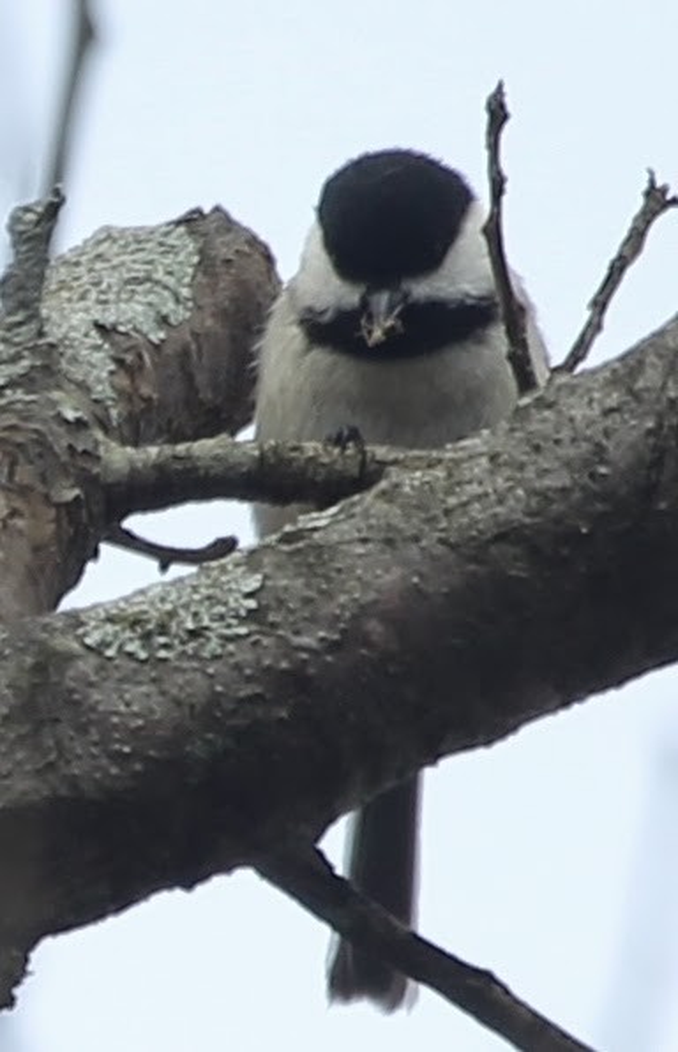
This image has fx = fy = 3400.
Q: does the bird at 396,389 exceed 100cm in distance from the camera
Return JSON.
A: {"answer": false}
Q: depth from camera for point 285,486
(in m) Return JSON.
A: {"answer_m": 0.393}
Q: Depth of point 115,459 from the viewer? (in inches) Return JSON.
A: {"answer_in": 16.0}
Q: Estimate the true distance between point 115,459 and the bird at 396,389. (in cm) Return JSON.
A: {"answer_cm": 11.2}
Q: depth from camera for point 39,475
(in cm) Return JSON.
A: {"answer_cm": 40.8}
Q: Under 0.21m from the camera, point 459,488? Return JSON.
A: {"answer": false}
